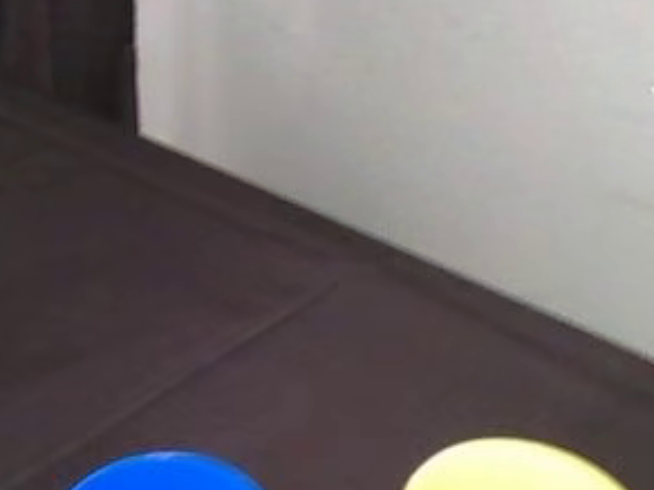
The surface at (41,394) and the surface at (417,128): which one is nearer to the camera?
the surface at (41,394)
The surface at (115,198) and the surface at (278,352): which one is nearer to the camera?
the surface at (278,352)
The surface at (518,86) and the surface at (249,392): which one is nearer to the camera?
the surface at (249,392)
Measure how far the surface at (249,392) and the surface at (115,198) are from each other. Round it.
9 inches
